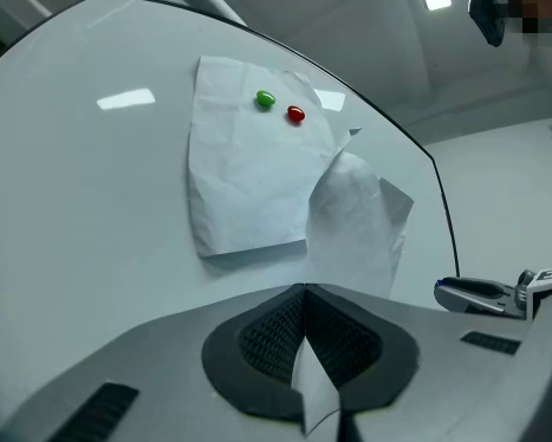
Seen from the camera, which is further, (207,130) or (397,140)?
(397,140)

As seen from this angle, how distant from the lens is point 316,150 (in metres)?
0.237

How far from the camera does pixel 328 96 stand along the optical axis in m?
0.299

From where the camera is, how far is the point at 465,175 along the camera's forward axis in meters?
0.956

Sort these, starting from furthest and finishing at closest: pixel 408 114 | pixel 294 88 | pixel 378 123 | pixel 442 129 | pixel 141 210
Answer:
pixel 408 114, pixel 442 129, pixel 378 123, pixel 294 88, pixel 141 210

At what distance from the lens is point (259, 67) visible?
0.241 metres

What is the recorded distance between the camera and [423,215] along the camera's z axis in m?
0.334

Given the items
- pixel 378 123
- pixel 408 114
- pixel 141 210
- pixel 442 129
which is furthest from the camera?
pixel 408 114

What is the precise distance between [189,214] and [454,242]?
0.668m

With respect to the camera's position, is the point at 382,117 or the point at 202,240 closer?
the point at 202,240

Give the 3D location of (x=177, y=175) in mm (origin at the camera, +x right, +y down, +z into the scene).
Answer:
(-95, -41, 159)

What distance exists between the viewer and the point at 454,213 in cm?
97.8

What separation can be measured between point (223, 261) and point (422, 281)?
0.351m

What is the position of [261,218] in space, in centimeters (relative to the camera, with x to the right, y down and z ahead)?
(-1.4, -0.3, 17.6)

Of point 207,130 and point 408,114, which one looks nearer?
point 207,130

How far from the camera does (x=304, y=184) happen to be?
0.691ft

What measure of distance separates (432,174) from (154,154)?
70.4 cm

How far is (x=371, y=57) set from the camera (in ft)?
3.753

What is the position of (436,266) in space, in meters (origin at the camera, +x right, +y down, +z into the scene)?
(0.358, 0.117, 0.309)

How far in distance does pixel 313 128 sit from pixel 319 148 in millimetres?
39

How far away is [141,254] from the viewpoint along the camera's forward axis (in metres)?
0.133

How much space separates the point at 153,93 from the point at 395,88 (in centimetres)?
229.0

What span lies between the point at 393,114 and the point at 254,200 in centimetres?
247.6
